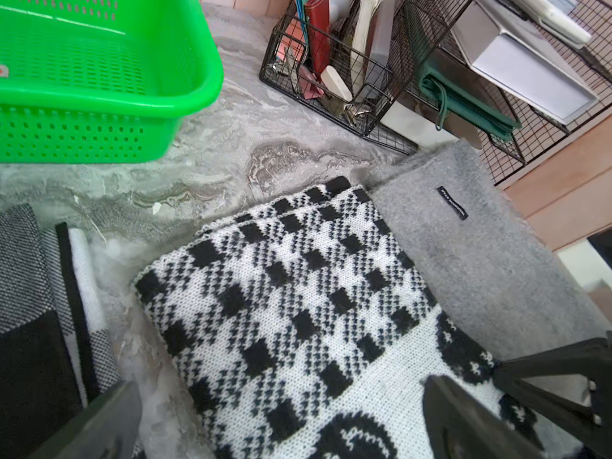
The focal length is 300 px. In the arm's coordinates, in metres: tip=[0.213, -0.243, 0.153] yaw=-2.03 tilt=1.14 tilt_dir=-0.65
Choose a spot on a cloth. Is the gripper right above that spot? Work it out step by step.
Cloth: pixel (305, 328)
Going straight down, the gripper lands at: (213, 417)
Offset right in the image ≈ 0.055 m
Offset up in the image ≈ 0.051 m
Image right, in the arm's axes = (cos(yaw), sin(yaw)) = (cos(-2.03), sin(-2.03)) = (-0.443, -0.896)
Image up, in the arm's axes = (-sin(yaw), cos(yaw)) = (0.896, -0.443)
Move = offset right * image right + offset up * image up = 0.055 * (-0.443, -0.896) + 0.051 * (0.896, -0.443) = (0.021, -0.072) m
New position = tip + move = (0.213, -0.243) + (0.021, -0.072) = (0.234, -0.315) m
Length of the move = sqrt(0.021^2 + (-0.072)^2) = 0.075 m
Lined up (within 0.02 m)? 0.075 >= 0.02, so no
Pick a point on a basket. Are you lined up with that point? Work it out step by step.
Basket: pixel (36, 51)
Going straight down, the gripper lands at: (213, 417)
Offset right in the image ≈ -0.212 m
Offset up in the image ≈ 0.290 m
Image right, in the arm's axes = (cos(yaw), sin(yaw)) = (cos(-2.03), sin(-2.03)) = (-0.443, -0.896)
Image up, in the arm's axes = (-sin(yaw), cos(yaw)) = (0.896, -0.443)
Move = offset right * image right + offset up * image up = -0.212 * (-0.443, -0.896) + 0.290 * (0.896, -0.443) = (0.354, 0.061) m
New position = tip + move = (0.213, -0.243) + (0.354, 0.061) = (0.567, -0.182) m
Length of the move = sqrt(0.354^2 + 0.061^2) = 0.359 m
Lined up (within 0.02 m)? 0.359 >= 0.02, so no
